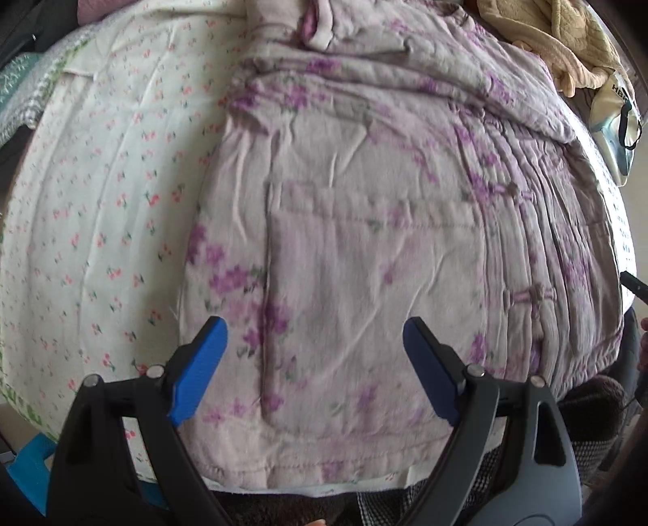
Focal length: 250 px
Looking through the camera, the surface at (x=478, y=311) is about 15.3 cm away.
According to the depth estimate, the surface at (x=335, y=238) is 15.8 cm from the camera.
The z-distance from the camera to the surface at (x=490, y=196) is 18.2 cm.
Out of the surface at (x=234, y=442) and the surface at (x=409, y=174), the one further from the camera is the surface at (x=409, y=174).
